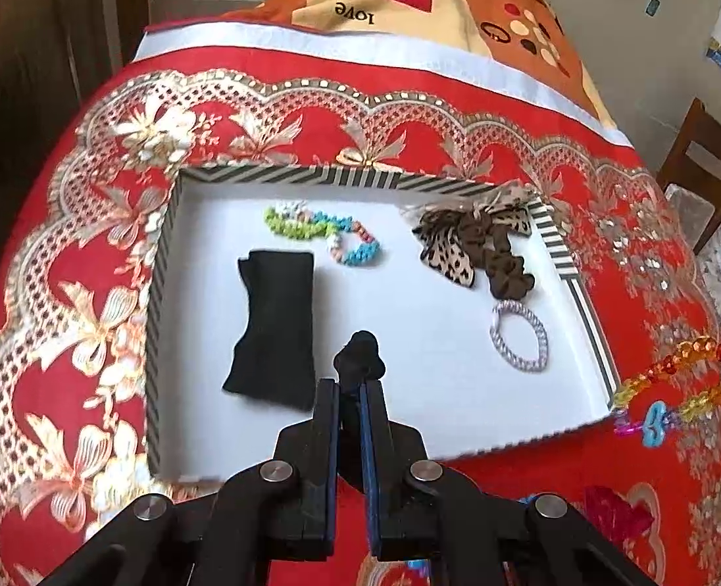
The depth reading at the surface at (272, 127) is 36.1 cm.
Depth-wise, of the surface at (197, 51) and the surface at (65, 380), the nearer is the surface at (65, 380).
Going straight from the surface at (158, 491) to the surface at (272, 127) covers 32.3 cm.
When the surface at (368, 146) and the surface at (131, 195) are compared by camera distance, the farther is the surface at (368, 146).
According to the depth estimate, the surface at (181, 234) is 27.5 cm from the camera.
